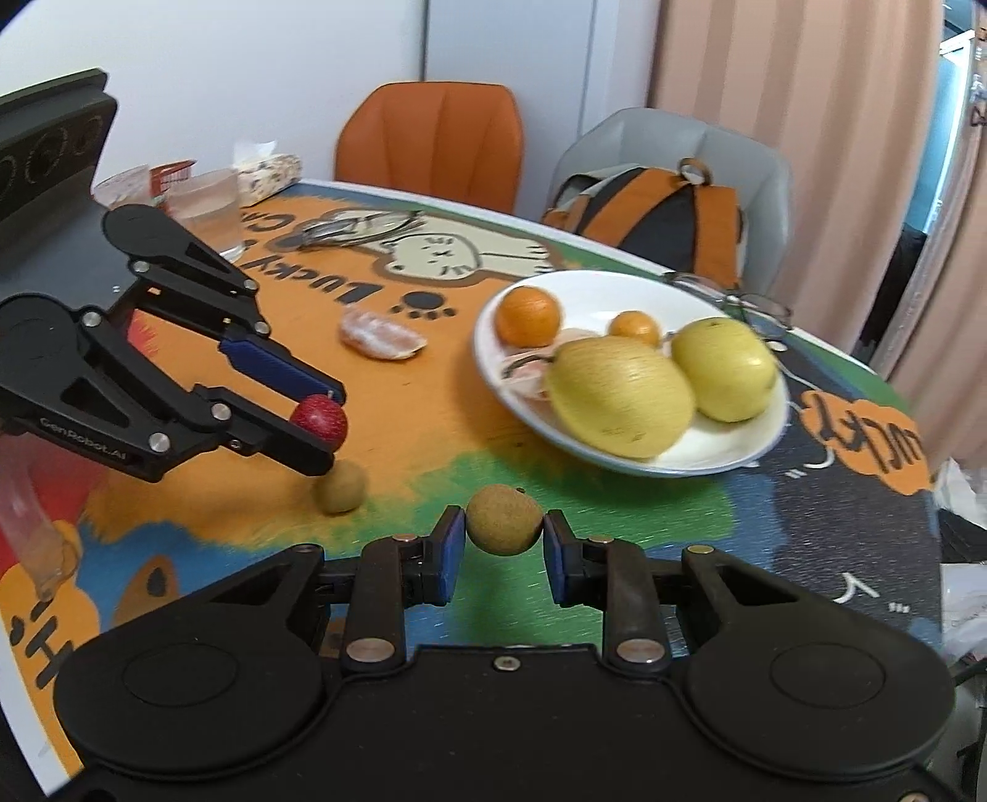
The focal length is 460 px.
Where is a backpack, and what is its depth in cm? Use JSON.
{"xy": [677, 221], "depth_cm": 65.7}
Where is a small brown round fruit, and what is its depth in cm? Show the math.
Position in the image: (501, 516)
Edges: (489, 553), (515, 489)
Span in pixels = √((515 − 489)² + (553 − 489)²) = 69 px
Real span ≈ 2.2 cm
Distance from the camera = focal length × real span ÷ span in pixels = 460 × 2.2 ÷ 69 = 14.7 cm
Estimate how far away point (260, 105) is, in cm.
71.2
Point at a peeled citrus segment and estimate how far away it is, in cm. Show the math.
Position in the image: (371, 335)
Edges: (372, 358), (389, 319)
Span in pixels = √((389 − 372)² + (358 − 319)²) = 43 px
Real span ≈ 2.9 cm
Distance from the camera = focal length × real span ÷ span in pixels = 460 × 2.9 ÷ 43 = 31.0 cm
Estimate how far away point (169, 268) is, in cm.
15.6
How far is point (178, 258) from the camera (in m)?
0.156
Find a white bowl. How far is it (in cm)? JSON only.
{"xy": [591, 296], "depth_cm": 34.1}
